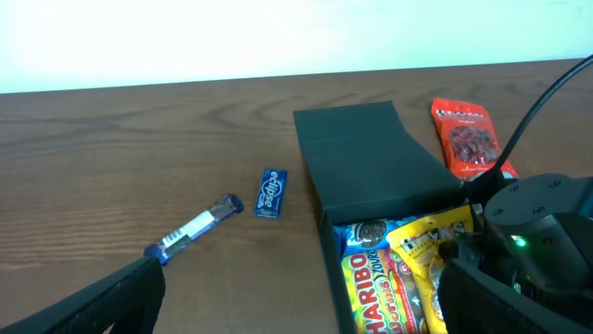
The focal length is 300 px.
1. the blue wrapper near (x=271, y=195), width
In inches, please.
1.5
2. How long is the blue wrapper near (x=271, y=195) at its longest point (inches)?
3.1
